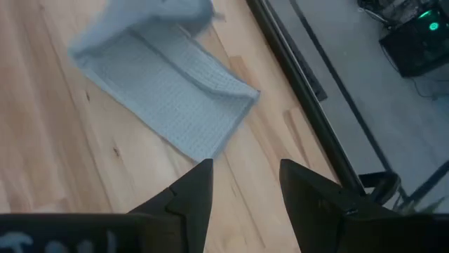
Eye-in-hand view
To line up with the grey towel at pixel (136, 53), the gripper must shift left.
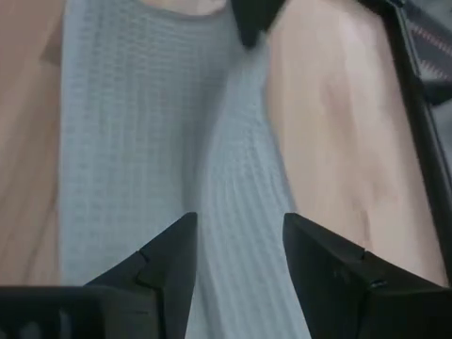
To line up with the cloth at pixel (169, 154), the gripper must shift left.
